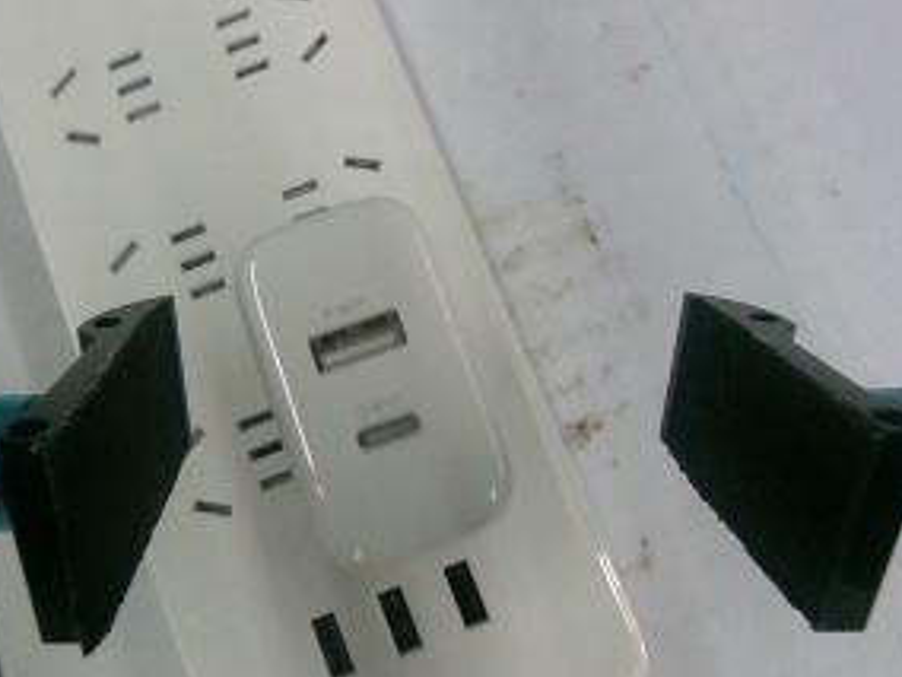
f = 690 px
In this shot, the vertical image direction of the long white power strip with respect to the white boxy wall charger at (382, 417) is up.
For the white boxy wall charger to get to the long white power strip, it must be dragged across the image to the left.
